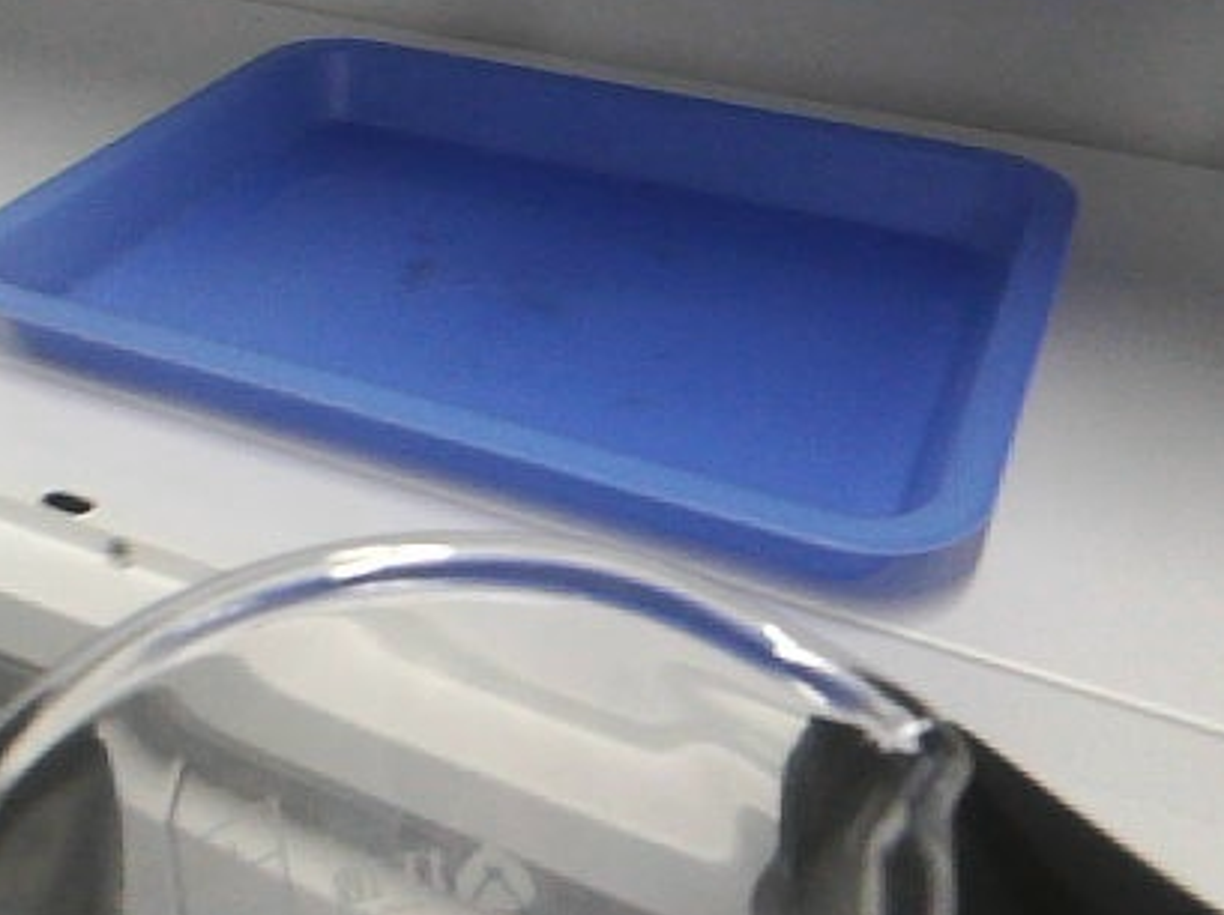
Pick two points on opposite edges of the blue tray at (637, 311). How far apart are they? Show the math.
Physical size ≈ 32.2 cm
Edges: (26, 195), (1023, 385)
Apparent size = √((1023 − 26)² + (385 − 195)²) = 1015 px
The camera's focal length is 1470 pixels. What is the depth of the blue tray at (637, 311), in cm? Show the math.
Depth = focal length × physical size / apparent size = 1470 × 32.2 / 1015 = 46.6 cm
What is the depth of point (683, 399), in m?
0.46
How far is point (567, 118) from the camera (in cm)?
60.1
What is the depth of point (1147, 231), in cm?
56.5
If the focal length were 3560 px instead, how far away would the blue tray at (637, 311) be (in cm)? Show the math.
Depth = focal length × physical size / apparent size = 3560 × 32.2 / 1015 = 112.9 cm
